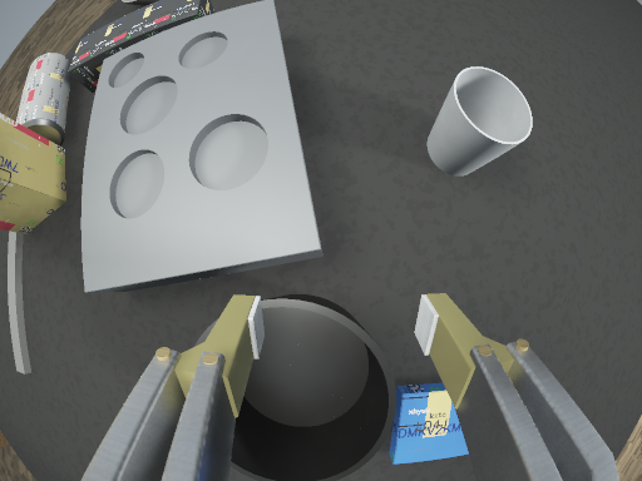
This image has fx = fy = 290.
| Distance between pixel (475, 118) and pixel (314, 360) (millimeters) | 221 mm |
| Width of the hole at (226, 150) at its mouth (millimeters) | 53 mm |
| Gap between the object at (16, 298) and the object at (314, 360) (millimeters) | 280 mm |
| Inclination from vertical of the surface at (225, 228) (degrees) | 90° |
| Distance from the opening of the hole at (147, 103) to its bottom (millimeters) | 9 mm |
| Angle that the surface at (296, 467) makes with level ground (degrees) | 89° |
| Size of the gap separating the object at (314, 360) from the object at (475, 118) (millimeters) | 124 mm |
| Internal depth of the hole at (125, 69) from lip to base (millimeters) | 9 mm |
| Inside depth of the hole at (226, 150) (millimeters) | 9 mm |
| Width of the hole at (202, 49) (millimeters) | 42 mm |
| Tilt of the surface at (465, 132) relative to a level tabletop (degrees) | 87° |
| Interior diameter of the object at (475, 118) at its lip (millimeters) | 55 mm |
